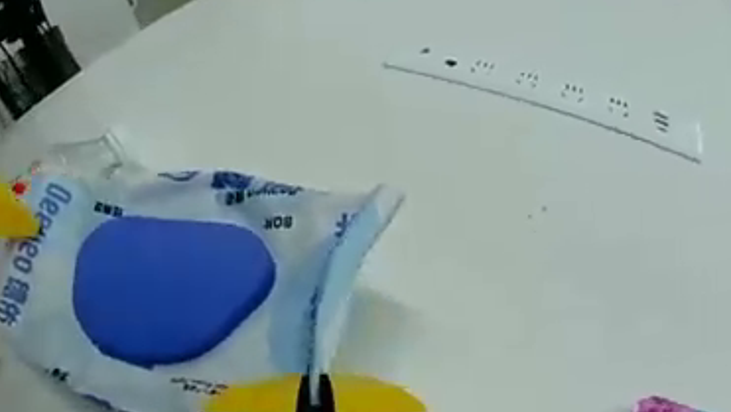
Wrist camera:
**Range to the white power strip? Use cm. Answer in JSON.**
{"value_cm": 24.0}

